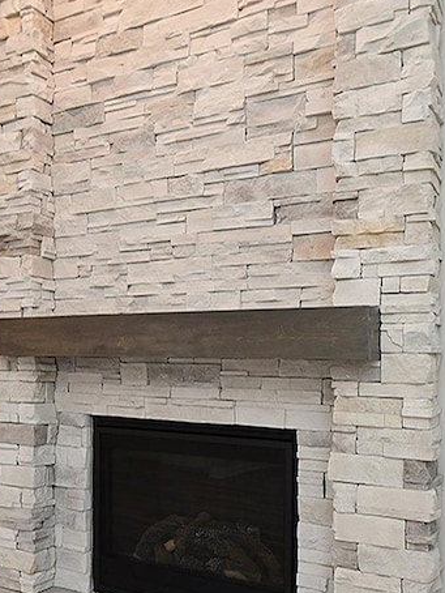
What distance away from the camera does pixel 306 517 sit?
2.54 meters

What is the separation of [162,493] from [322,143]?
162 cm

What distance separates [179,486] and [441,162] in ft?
5.48

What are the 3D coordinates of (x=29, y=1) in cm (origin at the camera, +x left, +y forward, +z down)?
(90, 317, -135)

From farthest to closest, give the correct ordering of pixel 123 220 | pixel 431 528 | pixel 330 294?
pixel 123 220 → pixel 330 294 → pixel 431 528

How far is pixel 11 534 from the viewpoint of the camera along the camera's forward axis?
2.98 metres

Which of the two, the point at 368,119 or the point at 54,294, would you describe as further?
the point at 54,294

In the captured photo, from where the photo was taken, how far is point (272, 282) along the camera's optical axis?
2653 millimetres

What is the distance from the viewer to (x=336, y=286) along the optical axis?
235 centimetres

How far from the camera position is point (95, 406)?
3.05m

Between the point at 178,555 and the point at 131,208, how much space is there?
1.56m

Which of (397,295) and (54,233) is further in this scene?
(54,233)

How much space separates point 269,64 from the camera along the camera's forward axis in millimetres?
2747

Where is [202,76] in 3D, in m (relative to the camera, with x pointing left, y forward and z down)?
(0.09, 2.88, -0.91)

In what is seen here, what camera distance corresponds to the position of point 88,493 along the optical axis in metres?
3.06

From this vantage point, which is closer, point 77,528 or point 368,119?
point 368,119

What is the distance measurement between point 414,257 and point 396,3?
0.83m

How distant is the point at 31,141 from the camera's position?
10.2 ft

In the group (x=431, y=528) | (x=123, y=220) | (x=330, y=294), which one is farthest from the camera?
(x=123, y=220)

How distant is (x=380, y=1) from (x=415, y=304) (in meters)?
1.01

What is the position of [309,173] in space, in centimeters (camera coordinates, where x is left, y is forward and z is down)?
(-33, 263, -46)

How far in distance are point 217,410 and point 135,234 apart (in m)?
0.86

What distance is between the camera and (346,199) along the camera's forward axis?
2.36m
